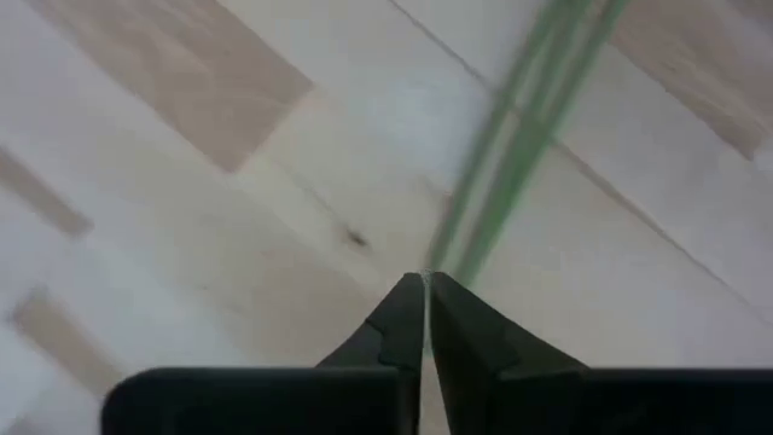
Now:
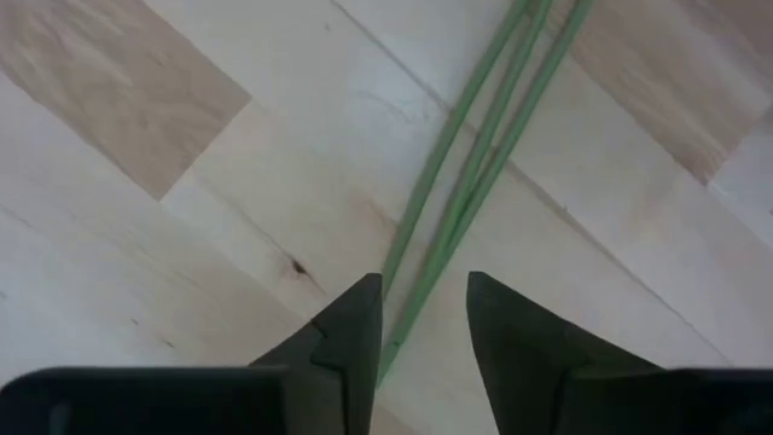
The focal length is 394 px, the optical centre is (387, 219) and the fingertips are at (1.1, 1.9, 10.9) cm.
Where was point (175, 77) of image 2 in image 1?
[245, 67]
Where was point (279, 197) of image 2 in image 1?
[340, 174]
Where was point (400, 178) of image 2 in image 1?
[450, 155]
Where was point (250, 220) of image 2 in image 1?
[313, 195]
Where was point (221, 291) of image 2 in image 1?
[285, 261]
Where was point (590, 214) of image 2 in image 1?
[635, 189]
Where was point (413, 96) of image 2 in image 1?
[461, 80]
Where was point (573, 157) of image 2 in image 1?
[616, 134]
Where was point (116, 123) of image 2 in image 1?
[194, 109]
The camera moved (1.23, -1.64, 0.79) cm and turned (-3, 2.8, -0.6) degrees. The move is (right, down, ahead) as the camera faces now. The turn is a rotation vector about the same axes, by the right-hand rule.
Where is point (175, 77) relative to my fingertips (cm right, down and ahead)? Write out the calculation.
Match in image 1: (245, 67)
Lens distortion: small
Without the rotation = (245, 67) rotated by (3, -2.8, 0.6) degrees = (221, 38)
Shift in x = 221 − 175 = 46 px
Pixels from centre = 221 − 387 = -166 px
Depth = (focal length × move right − pixels from centre × move ahead) / shift = (394 × 1.23 − (-166) × 0.79) / 46 = (484.62 − (-131.14)) / 46 = 615.76 / 46 = 13.4 cm
Right of the camera = (x − centre x) × depth / focal length = (175 − 387) × 13.4 / 394 = -7.2 cm
Down from the camera = (y − centre y) × depth / focal length = (77 − 219) × 13.4 / 394 = -4.8 cm
Offset = (right, down, depth) − fingertips = (-7.2, -4.8, 13.4) − (1.1, 1.9, 10.9) = (-8.3, -6.7, 2.5) cm
Between the fingers? no
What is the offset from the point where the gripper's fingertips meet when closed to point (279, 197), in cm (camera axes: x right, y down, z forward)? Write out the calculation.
Match in image 1: (340, 174)
Lens distortion: small
Without the rotation = (340, 174) rotated by (3, -2.8, 0.6) degrees = (321, 152)
Shift in y = 152 − 197 = -45 px
Pixels from centre = 152 − 219 = -67 px
Depth = (focal length × move down − pixels from centre × move ahead) / shift = (394 × (-1.64) − (-67) × 0.79) / (-45) = (-646.16 − (-52.93)) / (-45) = -593.23 / (-45) = 13.2 cm
Right of the camera = (x − centre x) × depth / focal length = (279 − 387) × 13.2 / 394 = -3.6 cm
Down from the camera = (y − centre y) × depth / focal length = (197 − 219) × 13.2 / 394 = -0.7 cm
Offset = (right, down, depth) − fingertips = (-3.6, -0.7, 13.2) − (1.1, 1.9, 10.9) = (-4.7, -2.6, 2.3) cm
Between the fingers? no
